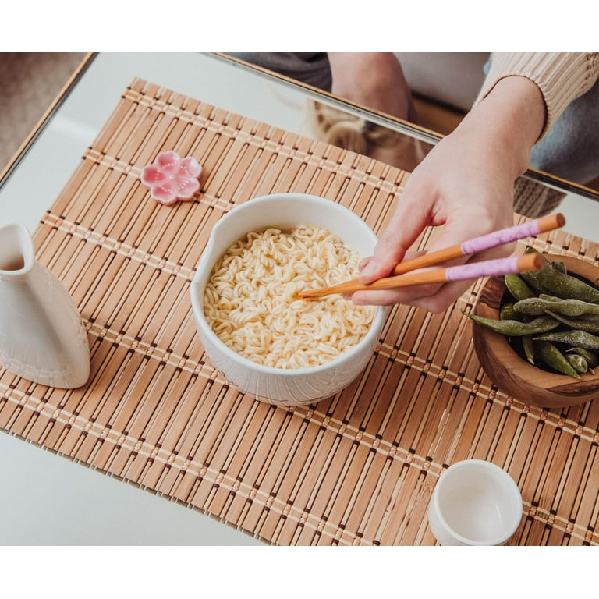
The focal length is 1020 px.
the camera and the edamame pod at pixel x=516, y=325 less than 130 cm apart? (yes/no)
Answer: yes
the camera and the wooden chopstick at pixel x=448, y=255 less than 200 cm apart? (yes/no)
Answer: yes
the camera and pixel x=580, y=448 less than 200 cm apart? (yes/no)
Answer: yes
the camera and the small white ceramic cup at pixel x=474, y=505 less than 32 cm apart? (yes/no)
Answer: no
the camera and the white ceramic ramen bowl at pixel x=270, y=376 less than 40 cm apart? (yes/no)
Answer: no
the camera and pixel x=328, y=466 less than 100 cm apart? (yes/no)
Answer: yes
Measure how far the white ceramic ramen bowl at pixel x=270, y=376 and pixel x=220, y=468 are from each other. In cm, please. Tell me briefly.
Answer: Straight line: 11 cm.
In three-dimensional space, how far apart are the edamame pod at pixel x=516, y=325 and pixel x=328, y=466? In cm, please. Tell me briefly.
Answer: approx 17 cm
